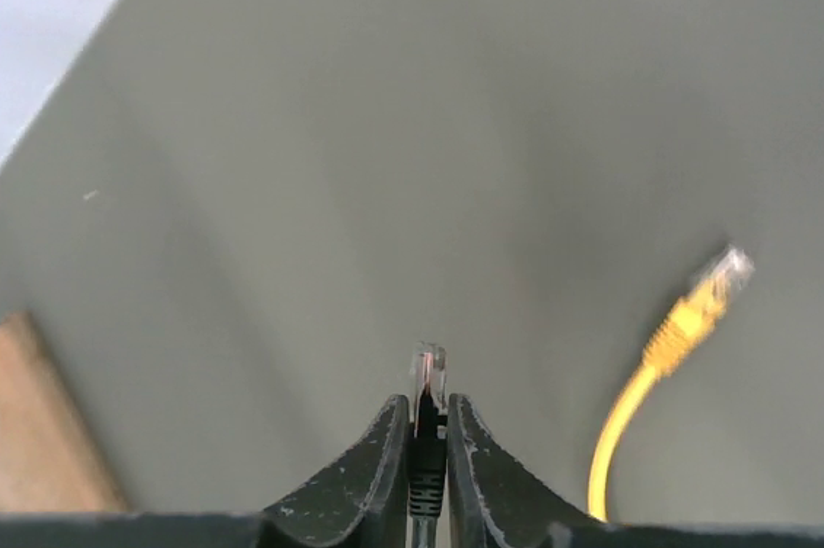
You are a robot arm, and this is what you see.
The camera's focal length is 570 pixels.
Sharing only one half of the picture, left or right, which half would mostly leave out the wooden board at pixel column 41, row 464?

right

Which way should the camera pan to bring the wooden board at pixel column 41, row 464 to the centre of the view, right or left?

left

